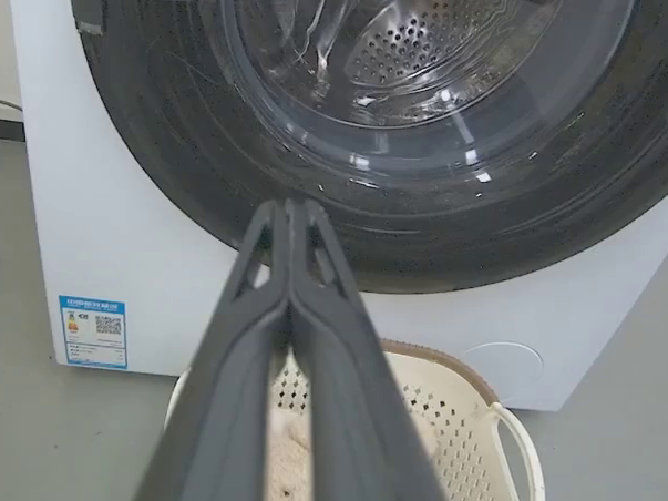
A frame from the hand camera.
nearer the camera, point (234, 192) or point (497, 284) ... point (234, 192)
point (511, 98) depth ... 19.6 inches
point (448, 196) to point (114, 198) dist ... 12.0 inches
